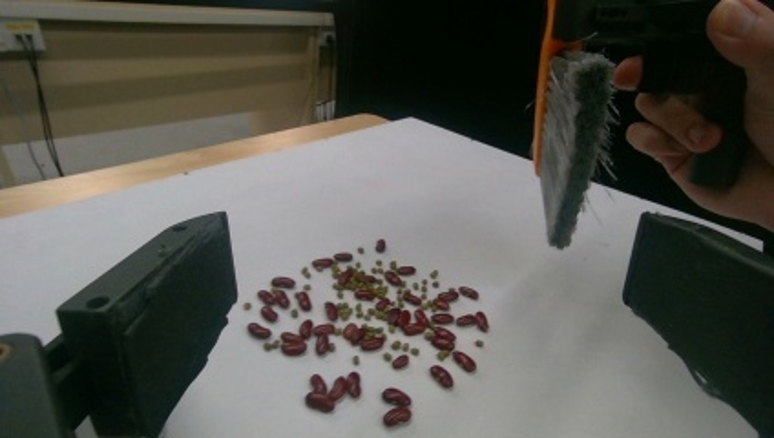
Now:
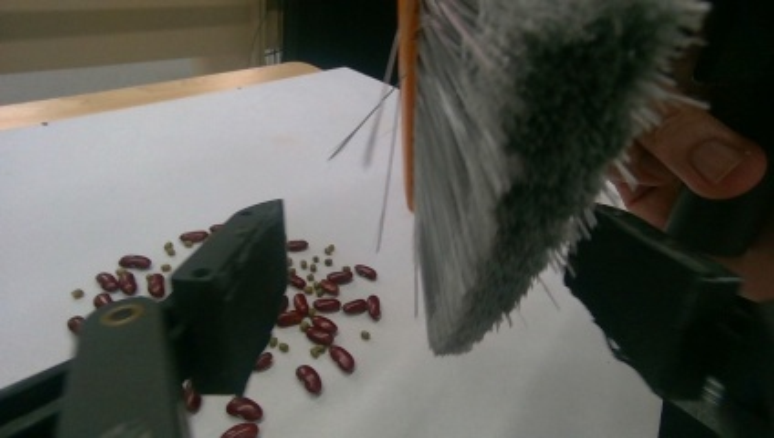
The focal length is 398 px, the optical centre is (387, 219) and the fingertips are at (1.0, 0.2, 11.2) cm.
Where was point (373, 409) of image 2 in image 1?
[498, 402]
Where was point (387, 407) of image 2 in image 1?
[509, 401]
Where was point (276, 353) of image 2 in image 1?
[410, 355]
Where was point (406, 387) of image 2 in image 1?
[521, 386]
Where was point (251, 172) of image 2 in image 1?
[354, 209]
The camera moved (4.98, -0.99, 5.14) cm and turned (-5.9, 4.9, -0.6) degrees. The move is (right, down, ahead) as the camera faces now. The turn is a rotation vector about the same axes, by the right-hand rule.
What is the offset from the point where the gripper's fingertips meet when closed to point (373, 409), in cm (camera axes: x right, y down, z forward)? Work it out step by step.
Same point in image 1: (498, 402)
Lens distortion: small
Corrected for the turn = (498, 402) rotated by (5.9, -4.9, 0.6) degrees = (457, 352)
Disparity in x = 457 - 373 = 84 px
Pixels from centre = 457 - 387 = 70 px
Depth = (focal length × move right - pixels from centre × move ahead) / disparity = (398 × 4.98 - 70 × 5.14) / 84 = (1982.04 - 359.8) / 84 = 1622.24 / 84 = 19.3 cm
Right of the camera = (x - centre x) × depth / focal length = (373 - 387) × 19.3 / 398 = -0.7 cm
Down from the camera = (y - centre y) × depth / focal length = (409 - 219) × 19.3 / 398 = 9.2 cm
Offset = (right, down, depth) - fingertips = (-0.7, 9.2, 19.3) - (1.0, 0.2, 11.2) = (-1.7, 9.0, 8.1) cm
Between the fingers? no
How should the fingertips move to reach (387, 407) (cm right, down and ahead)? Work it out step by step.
Same point in image 1: (509, 401)
Lens distortion: small
Corrected for the turn = (509, 401) rotated by (5.9, -4.9, 0.6) degrees = (467, 351)
Disparity in x = 467 - 387 = 80 px
Pixels from centre = 467 - 387 = 80 px
Depth = (focal length × move right - pixels from centre × move ahead) / disparity = (398 × 4.98 - 80 × 5.14) / 80 = (1982.04 - 411.2) / 80 = 1570.84 / 80 = 19.6 cm
Right of the camera = (x - centre x) × depth / focal length = (387 - 387) × 19.6 / 398 = 0.0 cm
Down from the camera = (y - centre y) × depth / focal length = (407 - 219) × 19.6 / 398 = 9.3 cm
Offset = (right, down, depth) - fingertips = (0.0, 9.3, 19.6) - (1.0, 0.2, 11.2) = (-1.0, 9.1, 8.4) cm
Between the fingers? no
